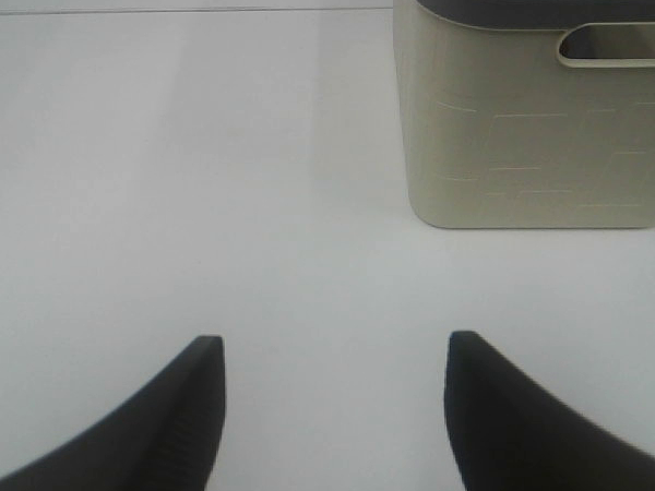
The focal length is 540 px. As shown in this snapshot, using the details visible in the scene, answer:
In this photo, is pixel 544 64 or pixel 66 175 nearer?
pixel 544 64

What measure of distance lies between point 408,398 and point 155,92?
0.419 meters

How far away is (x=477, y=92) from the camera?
1.104 ft

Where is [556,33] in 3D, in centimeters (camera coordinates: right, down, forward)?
(12.6, -11.7, 29.9)

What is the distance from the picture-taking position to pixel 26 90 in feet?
1.933

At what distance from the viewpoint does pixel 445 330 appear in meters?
0.395

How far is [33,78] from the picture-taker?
60.2 cm

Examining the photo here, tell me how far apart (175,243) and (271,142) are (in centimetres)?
14.5

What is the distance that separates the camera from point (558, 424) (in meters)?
0.082

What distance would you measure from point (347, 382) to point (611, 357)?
182 mm

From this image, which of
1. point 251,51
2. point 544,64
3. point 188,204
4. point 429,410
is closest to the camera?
point 544,64

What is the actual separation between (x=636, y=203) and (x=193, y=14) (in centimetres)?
54.7

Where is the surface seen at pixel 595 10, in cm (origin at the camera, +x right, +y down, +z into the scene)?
(14.2, -12.5, 28.8)

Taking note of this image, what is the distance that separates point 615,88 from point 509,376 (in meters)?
0.294

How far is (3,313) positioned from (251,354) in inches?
7.50

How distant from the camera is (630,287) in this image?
414 millimetres

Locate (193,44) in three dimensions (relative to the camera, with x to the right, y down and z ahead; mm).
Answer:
(-157, -237, 642)

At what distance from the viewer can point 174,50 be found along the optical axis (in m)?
0.634

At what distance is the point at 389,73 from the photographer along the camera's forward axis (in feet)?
1.955

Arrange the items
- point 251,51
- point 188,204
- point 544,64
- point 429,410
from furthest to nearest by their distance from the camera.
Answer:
point 251,51 > point 188,204 > point 429,410 > point 544,64

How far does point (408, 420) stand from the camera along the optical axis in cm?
35.6

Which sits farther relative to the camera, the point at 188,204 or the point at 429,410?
the point at 188,204

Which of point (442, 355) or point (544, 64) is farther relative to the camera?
point (442, 355)
